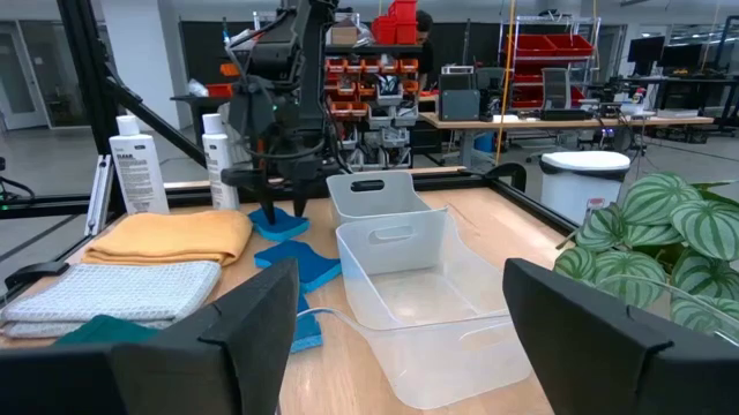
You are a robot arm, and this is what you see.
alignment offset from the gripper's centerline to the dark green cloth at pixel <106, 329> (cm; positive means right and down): [-24.9, 16.1]
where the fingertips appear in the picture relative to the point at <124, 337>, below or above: above
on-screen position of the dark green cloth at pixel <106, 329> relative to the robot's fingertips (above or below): below
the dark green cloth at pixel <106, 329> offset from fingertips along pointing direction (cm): 17.5
